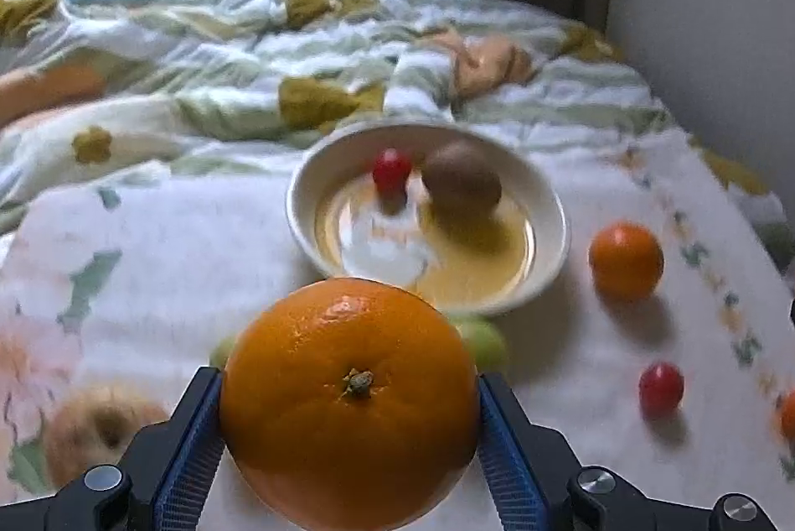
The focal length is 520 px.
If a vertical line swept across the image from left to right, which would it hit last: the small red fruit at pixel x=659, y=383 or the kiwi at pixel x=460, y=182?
the small red fruit
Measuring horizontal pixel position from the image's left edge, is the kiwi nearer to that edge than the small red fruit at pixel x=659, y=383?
yes
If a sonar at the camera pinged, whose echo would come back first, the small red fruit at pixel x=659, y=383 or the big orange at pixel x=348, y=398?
the big orange
